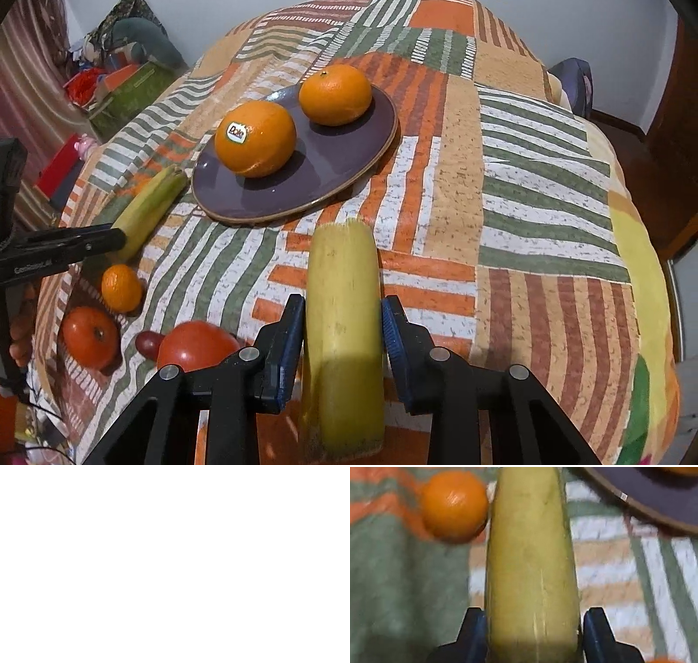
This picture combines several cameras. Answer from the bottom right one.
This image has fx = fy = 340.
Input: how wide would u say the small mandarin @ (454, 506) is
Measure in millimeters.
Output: 35 millimeters wide.
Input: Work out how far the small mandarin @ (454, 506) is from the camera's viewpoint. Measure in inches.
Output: Depth: 6.0 inches.
